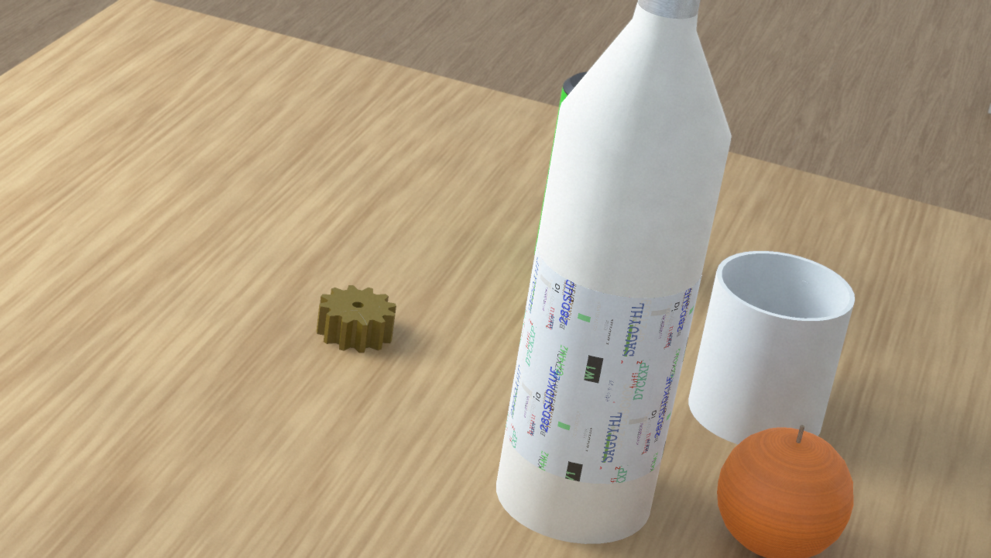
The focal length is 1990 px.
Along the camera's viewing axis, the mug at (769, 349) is 1156 mm out.
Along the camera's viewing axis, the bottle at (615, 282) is 1002 mm out.
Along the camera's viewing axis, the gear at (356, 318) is 1216 mm out.
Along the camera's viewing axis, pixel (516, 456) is 1079 mm out.
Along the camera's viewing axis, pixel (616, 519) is 1078 mm out.
